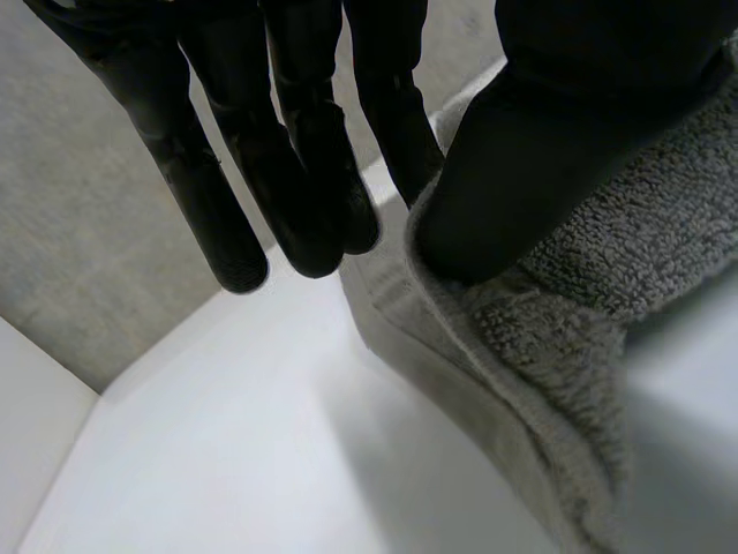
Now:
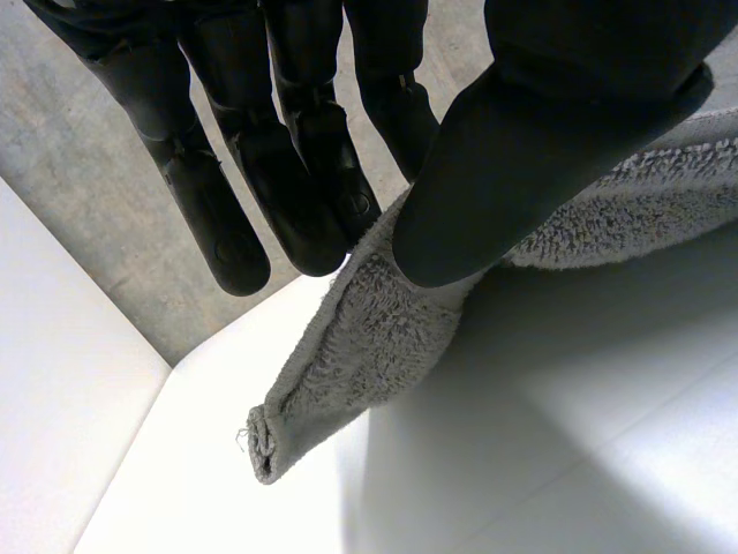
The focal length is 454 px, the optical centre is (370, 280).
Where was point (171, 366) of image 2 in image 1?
[98, 393]
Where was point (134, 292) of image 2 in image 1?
[48, 322]
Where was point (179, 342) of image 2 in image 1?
[105, 367]
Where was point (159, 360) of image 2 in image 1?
[84, 389]
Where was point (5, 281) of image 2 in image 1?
out of view
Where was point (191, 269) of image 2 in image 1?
[109, 292]
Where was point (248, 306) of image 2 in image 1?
[174, 323]
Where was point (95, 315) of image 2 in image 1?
[4, 353]
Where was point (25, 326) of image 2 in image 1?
out of view
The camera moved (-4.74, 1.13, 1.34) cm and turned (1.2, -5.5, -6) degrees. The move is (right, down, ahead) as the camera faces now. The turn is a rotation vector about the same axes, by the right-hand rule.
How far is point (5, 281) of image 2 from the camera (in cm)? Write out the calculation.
Match in image 1: out of view, so can't triangulate
Depth ≈ 46.0 cm
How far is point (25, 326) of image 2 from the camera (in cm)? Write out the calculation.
Match in image 1: out of view, so can't triangulate
Depth ≈ 44.9 cm
